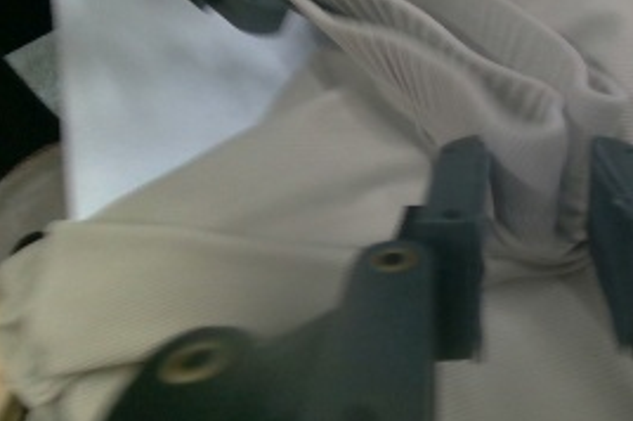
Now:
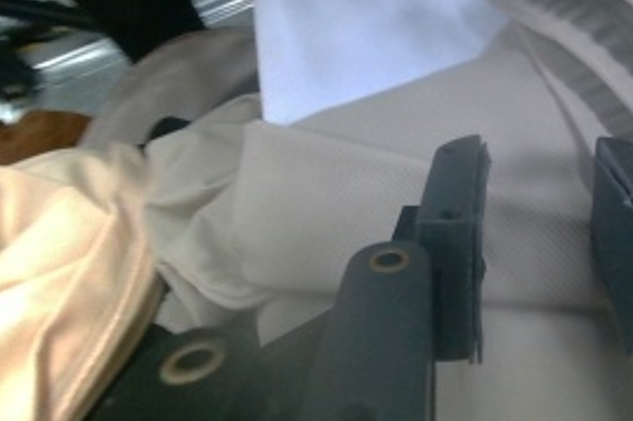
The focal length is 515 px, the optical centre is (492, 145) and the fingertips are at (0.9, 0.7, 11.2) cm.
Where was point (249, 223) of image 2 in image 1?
[54, 319]
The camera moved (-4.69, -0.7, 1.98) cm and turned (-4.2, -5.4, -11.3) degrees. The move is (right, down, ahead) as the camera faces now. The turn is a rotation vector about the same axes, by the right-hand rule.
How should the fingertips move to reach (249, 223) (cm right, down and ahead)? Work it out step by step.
Match in image 1: (54, 319)
Lens distortion: small
Corrected for the turn = (54, 319) rotated by (4.2, 5.4, 11.3) degrees = (118, 191)
Disparity in x = 118 - 249 = -131 px
Pixels from centre = 118 - 492 = -374 px
Depth = (focal length * move right - pixels from centre * move ahead) / disparity = (515 * (-4.69) - (-374) * 1.98) / (-131) = (-2415.35 - (-740.52)) / (-131) = -1674.83 / (-131) = 12.8 cm
Right of the camera = (x - centre x) * depth / focal length = (249 - 492) * 12.8 / 515 = -6.0 cm
Down from the camera = (y - centre y) * depth / focal length = (223 - 145) * 12.8 / 515 = 1.9 cm
From the fingertips = (right, down, depth) - fingertips = (-6.0, 1.9, 12.8) - (0.9, 0.7, 11.2) = (-6.9, 1.2, 1.6) cm
Would the fingertips close on that exact spot? no
